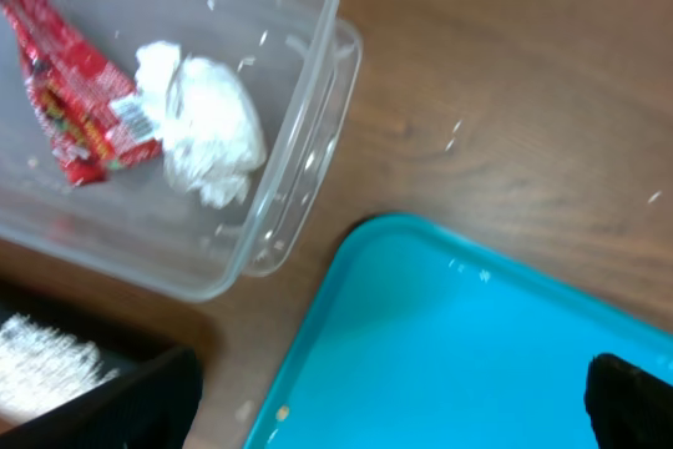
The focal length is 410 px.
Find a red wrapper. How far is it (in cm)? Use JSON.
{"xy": [96, 125], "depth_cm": 23.7}
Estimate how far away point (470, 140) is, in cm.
30.3
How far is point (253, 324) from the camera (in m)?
0.30
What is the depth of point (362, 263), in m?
0.30
